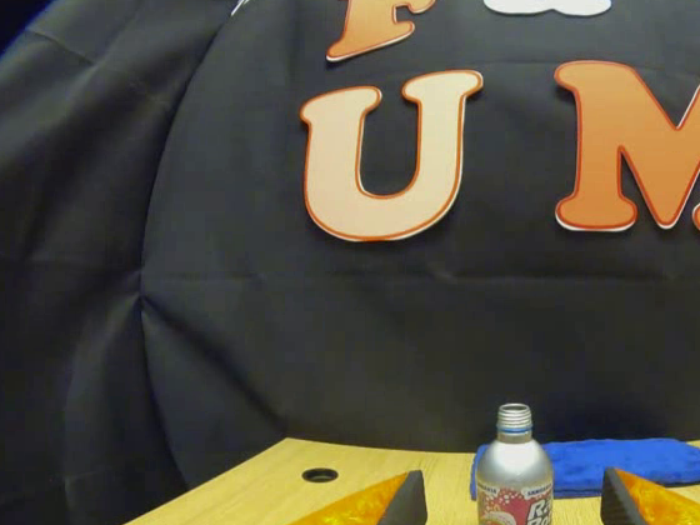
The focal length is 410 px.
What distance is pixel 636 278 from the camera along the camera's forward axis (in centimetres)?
44.5

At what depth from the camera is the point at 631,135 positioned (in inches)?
17.76

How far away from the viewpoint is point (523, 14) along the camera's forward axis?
54.7cm

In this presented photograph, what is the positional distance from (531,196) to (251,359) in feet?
1.901

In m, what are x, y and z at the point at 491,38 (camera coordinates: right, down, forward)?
(0.194, -0.450, 0.567)

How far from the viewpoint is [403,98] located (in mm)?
629

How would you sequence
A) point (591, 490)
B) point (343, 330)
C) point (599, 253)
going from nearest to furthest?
point (591, 490)
point (599, 253)
point (343, 330)

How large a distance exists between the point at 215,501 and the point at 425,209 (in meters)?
0.559

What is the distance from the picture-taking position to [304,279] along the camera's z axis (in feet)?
2.224

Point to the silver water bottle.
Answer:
(514, 501)

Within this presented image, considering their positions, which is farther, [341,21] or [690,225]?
[341,21]

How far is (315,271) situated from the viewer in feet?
2.193

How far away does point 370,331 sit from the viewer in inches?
24.51

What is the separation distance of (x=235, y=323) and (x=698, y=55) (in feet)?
3.286

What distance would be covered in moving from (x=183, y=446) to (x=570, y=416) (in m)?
0.799

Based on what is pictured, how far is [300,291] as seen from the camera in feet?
2.233

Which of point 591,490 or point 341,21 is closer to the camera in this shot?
point 591,490

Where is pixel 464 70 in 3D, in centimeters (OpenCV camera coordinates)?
(15.5, -36.7, 58.2)
